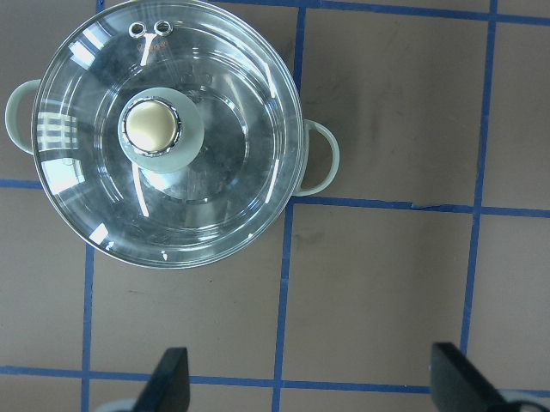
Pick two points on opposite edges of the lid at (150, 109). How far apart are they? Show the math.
Physical size ≈ 24.1 cm
Endpoints: (85, 21), (249, 243)
Size in the image = sqrt((249 - 85)^2 + (243 - 21)^2) = 276 px
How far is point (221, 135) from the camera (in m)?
0.448
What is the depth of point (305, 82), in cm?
48.5
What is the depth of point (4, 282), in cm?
49.3
